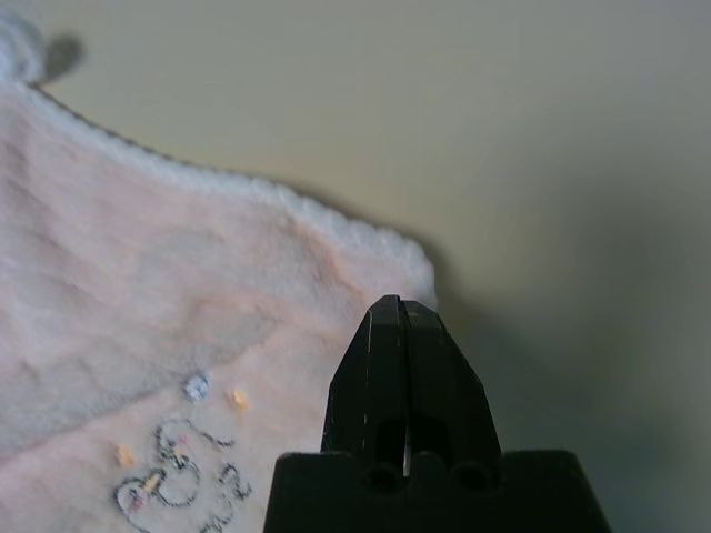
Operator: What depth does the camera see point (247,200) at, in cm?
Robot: 14.2 cm
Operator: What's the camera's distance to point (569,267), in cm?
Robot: 14.8 cm
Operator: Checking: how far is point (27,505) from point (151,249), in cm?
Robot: 10.2 cm
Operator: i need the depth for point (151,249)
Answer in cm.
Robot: 14.9 cm
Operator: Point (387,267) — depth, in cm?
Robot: 13.1 cm
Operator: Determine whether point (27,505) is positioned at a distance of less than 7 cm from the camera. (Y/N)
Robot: N
